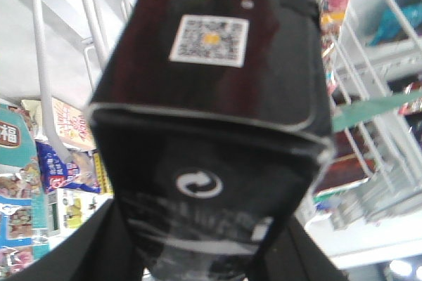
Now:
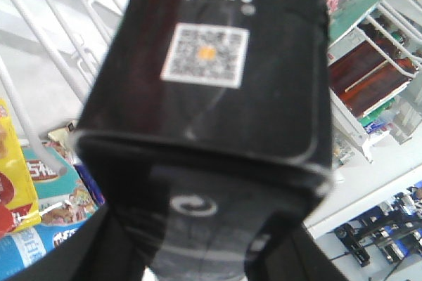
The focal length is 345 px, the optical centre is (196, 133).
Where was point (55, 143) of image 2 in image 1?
[24, 112]
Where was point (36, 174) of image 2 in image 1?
out of view
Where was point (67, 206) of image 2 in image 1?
[16, 179]
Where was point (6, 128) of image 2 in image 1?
out of view
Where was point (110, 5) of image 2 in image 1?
hidden
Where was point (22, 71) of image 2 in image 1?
[26, 33]
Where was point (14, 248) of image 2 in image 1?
out of view
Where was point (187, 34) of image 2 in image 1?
moved
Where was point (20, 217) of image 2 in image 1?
out of view
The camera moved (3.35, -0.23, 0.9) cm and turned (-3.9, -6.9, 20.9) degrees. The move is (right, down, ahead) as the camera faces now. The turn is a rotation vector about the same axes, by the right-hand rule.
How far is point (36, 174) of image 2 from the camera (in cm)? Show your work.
In image 1: out of view, so can't triangulate
Estimated depth: about 59.2 cm
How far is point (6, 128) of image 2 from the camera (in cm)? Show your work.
In image 1: out of view, so can't triangulate
Estimated depth: about 54.7 cm
